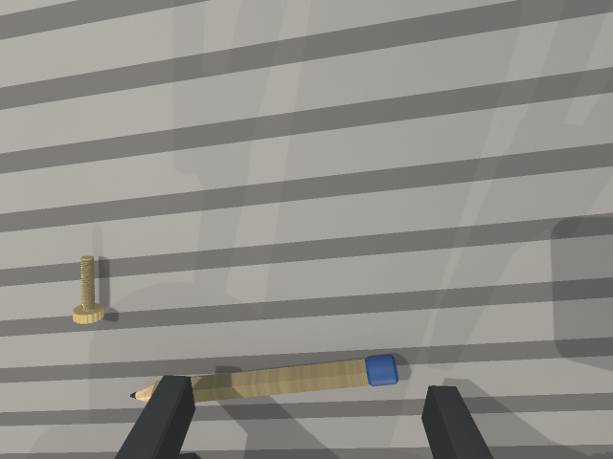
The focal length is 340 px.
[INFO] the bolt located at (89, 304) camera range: 12.0 centimetres.
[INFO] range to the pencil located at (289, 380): 11.6 centimetres.
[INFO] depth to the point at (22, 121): 11.5 centimetres.
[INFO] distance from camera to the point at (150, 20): 10.3 centimetres.
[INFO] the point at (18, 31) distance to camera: 10.8 centimetres.
